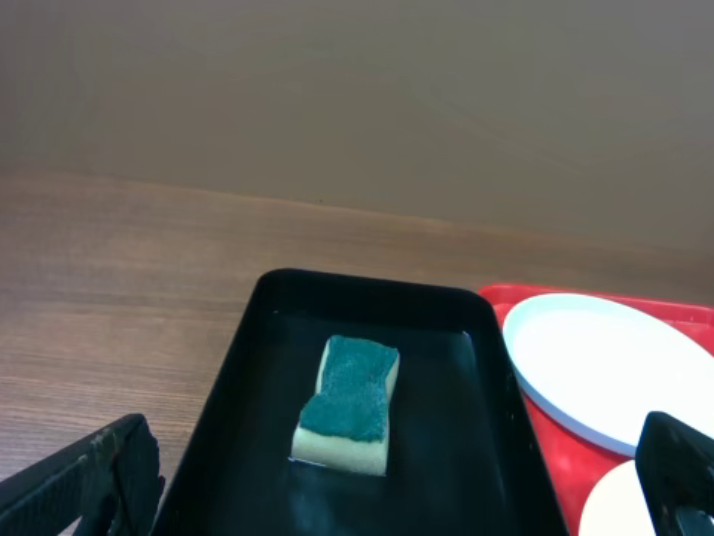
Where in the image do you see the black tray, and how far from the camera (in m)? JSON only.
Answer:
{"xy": [226, 402], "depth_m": 0.295}

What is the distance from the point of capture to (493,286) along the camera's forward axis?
0.461 m

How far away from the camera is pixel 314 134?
0.584 m

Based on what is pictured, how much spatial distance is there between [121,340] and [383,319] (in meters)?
0.197

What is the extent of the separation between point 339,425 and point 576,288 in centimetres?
34.8

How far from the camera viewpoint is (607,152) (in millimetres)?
572

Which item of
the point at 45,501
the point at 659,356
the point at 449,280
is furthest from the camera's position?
the point at 449,280

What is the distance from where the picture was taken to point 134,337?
1.212 ft

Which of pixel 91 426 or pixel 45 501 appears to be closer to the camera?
pixel 45 501

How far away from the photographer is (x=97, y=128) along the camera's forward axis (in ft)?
1.960

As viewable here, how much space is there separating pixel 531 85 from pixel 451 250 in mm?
212

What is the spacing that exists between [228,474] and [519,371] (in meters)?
0.213

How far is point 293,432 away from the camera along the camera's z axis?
304mm

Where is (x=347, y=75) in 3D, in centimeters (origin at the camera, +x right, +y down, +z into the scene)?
(-1.0, -21.8, 54.9)

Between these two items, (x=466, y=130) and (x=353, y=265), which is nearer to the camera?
(x=353, y=265)

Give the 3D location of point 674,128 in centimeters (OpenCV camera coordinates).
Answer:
(38.6, -16.9, 55.2)

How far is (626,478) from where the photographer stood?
0.895 feet

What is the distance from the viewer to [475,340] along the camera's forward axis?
39.1cm
